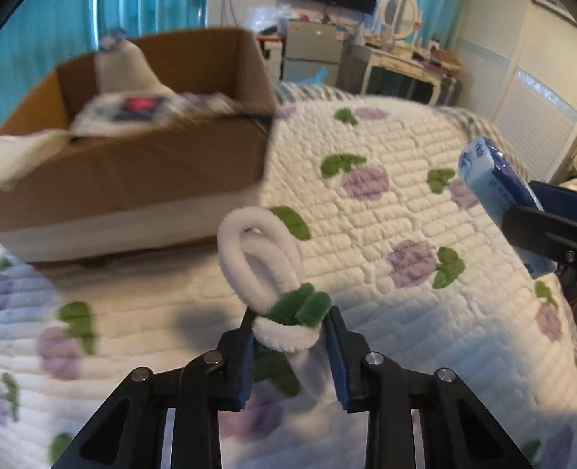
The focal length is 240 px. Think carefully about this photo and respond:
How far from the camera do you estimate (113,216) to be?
10.4cm

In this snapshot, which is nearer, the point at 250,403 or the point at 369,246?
the point at 250,403

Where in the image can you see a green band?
(299, 305)

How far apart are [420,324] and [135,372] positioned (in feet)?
0.56

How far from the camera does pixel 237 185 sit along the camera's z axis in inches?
4.80

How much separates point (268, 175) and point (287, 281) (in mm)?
144

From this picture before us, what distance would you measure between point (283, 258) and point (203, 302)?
7.7 centimetres

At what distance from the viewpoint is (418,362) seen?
128 millimetres

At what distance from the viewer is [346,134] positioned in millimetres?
251

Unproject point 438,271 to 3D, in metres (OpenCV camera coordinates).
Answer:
(0.121, 0.028, 0.168)

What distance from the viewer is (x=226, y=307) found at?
5.81 inches

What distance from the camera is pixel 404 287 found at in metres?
0.17

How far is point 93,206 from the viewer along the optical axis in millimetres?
92

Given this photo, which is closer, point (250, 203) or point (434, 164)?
point (250, 203)

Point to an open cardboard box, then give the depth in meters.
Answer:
(136, 171), 0.089 meters

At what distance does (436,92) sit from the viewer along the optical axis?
4.867 feet

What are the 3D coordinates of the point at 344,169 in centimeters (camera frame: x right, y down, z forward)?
(5.3, -6.3, 22.5)

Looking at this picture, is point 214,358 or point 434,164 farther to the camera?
point 434,164

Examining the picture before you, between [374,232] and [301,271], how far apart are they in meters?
0.11
